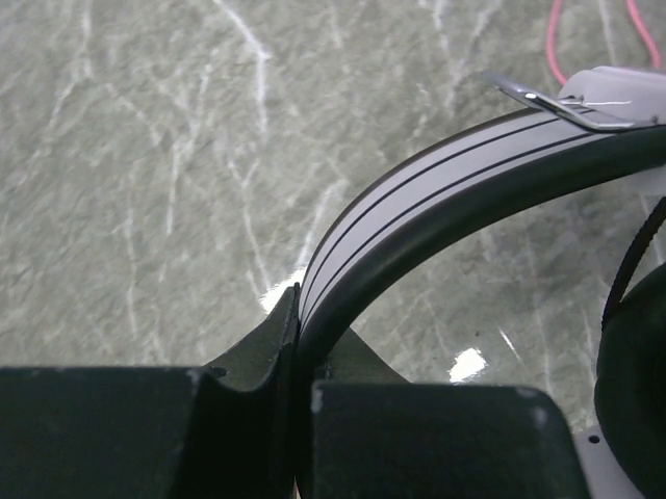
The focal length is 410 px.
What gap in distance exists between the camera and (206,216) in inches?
14.18

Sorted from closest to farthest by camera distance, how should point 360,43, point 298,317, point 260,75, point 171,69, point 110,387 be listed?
point 110,387 < point 298,317 < point 360,43 < point 260,75 < point 171,69

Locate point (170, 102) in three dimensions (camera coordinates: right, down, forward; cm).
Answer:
(-14.7, -13.6, 36.8)

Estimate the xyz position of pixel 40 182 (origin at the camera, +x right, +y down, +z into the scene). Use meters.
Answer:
(-0.296, -0.071, 0.408)

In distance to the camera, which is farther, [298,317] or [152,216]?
[152,216]

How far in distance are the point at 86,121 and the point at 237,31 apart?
0.17 metres

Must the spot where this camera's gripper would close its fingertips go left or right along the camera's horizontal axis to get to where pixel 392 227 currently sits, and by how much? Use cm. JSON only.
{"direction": "right", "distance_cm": 1.8}

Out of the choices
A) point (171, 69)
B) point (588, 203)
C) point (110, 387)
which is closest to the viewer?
point (110, 387)

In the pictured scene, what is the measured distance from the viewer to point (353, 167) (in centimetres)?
32.6

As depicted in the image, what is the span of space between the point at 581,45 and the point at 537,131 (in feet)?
0.90

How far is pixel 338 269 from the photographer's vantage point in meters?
0.09

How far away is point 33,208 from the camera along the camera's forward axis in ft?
1.35

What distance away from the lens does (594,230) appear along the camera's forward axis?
283 millimetres

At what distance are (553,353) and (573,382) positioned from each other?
2.4cm

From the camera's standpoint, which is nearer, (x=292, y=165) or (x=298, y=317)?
(x=298, y=317)

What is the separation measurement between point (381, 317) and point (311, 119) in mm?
171

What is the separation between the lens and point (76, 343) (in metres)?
0.40

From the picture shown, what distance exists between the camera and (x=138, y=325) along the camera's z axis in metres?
0.38

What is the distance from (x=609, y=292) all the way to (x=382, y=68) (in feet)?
0.77

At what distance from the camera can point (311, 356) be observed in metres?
0.09

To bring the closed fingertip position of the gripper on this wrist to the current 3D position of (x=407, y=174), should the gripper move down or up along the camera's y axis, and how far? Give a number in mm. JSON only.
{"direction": "up", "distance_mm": 35}

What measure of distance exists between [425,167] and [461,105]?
9.68 inches

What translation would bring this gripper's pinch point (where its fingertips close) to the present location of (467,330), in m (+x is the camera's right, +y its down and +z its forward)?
(0.108, 0.041, 0.156)

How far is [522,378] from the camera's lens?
0.30 metres

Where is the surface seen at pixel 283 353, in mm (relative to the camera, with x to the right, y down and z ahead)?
(-10, 22, 87)

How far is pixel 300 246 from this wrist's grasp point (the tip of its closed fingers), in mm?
191

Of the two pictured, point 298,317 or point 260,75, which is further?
point 260,75
